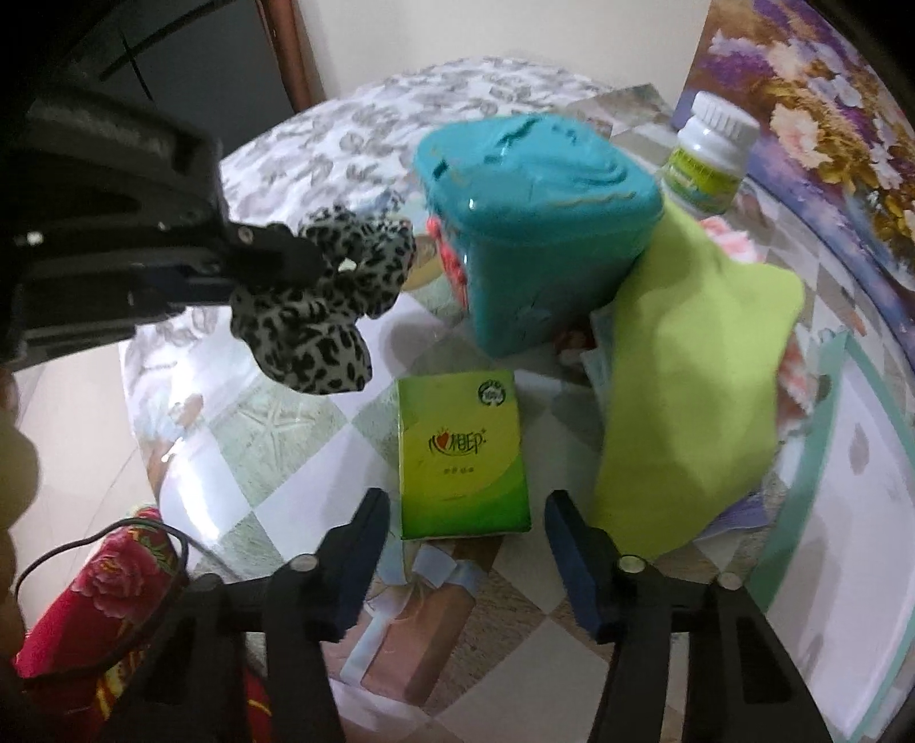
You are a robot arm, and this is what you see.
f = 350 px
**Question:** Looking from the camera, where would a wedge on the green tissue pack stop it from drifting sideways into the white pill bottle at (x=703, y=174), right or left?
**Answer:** right

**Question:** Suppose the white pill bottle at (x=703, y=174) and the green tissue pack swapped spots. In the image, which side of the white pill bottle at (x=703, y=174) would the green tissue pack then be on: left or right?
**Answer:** right

